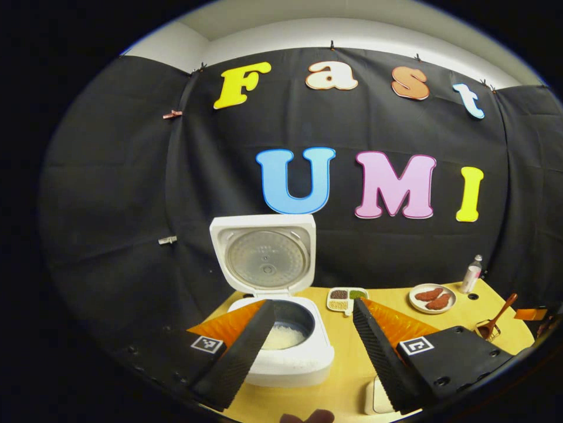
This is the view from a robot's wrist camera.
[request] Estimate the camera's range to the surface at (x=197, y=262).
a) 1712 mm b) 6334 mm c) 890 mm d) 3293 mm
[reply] c)
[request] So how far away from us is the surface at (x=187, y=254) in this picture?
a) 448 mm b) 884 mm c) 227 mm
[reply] b)
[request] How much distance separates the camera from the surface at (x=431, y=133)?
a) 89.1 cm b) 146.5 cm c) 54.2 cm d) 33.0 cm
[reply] c)
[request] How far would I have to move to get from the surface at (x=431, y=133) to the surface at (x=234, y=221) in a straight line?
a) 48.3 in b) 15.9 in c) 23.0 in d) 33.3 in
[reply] d)
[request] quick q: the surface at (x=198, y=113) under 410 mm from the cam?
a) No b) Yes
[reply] a)
